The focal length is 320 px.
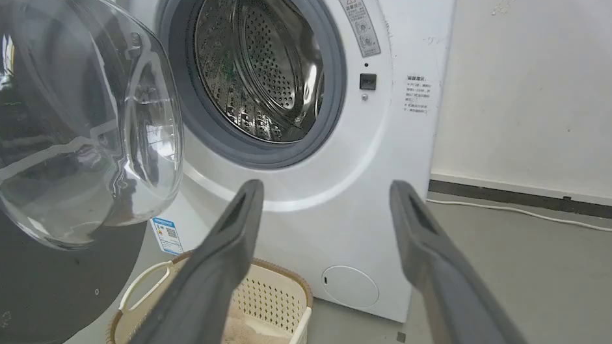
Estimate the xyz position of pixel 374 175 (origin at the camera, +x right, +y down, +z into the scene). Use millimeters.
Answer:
(102, 4, 471)

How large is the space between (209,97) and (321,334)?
518mm

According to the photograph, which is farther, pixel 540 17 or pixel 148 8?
pixel 540 17

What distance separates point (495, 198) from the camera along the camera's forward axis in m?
0.953

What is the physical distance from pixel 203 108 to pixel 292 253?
0.330 metres

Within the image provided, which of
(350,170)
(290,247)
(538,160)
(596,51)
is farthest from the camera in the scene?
(538,160)

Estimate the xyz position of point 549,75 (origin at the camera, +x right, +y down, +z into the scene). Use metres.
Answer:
(0.610, -0.243, 0.762)

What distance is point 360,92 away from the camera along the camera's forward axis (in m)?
0.441

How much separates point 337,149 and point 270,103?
19.31 inches

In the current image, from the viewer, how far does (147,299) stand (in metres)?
0.562

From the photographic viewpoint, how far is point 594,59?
71.0cm

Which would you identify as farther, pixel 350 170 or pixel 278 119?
pixel 278 119

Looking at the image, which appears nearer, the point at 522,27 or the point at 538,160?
the point at 522,27

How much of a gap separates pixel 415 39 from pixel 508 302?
598 mm

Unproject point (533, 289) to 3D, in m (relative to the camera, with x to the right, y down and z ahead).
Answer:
(0.503, 0.261, 0.678)

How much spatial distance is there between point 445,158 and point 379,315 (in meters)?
0.553

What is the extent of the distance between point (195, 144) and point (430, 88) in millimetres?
433

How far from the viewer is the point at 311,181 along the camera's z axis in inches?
21.41

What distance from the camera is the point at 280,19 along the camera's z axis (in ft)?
2.640

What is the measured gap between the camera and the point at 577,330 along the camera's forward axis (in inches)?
23.11

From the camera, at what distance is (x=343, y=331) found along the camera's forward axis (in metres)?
0.631

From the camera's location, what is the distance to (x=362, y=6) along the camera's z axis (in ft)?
1.280

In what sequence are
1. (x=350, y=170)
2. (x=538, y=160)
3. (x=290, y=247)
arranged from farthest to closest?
(x=538, y=160) → (x=290, y=247) → (x=350, y=170)
